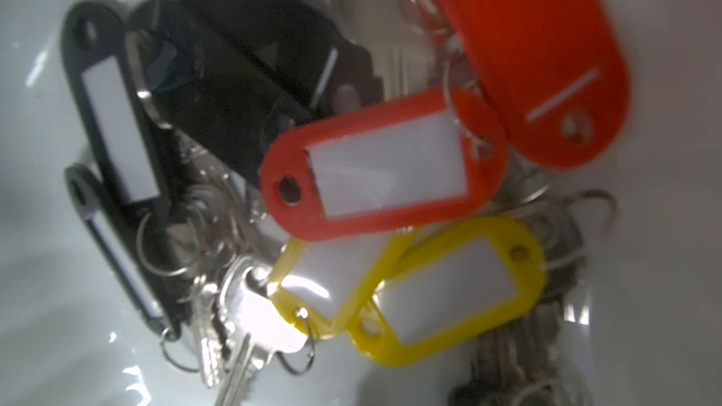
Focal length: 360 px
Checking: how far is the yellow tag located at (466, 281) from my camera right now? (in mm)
78
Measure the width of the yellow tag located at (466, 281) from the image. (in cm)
2.3
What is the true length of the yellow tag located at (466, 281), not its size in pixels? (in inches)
1.8
